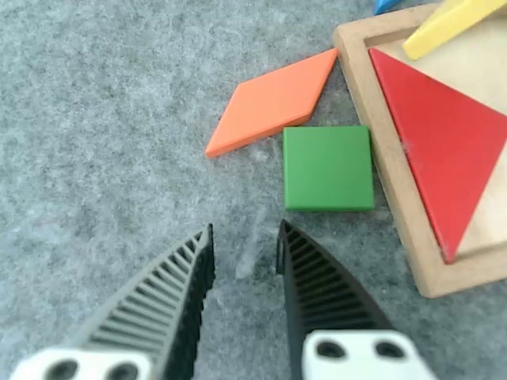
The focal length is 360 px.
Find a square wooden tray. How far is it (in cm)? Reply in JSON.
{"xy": [390, 158], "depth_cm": 14.7}
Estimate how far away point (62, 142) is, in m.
0.159
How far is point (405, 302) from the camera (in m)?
0.144
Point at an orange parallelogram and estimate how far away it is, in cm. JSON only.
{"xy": [273, 102], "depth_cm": 15.6}
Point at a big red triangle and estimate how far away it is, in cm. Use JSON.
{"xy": [444, 142], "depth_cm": 14.8}
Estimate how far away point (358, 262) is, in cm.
14.8
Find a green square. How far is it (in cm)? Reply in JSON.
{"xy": [329, 168], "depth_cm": 14.5}
